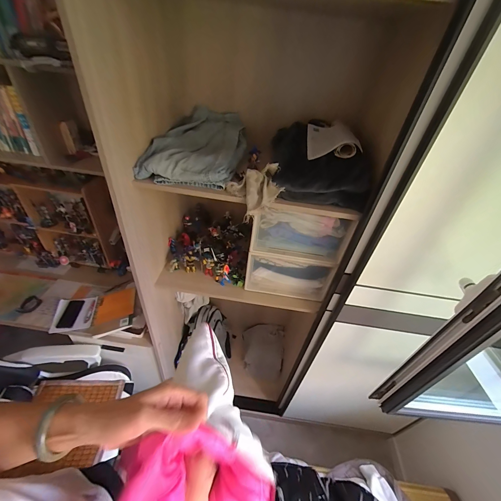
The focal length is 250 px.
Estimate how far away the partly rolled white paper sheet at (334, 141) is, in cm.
85.9
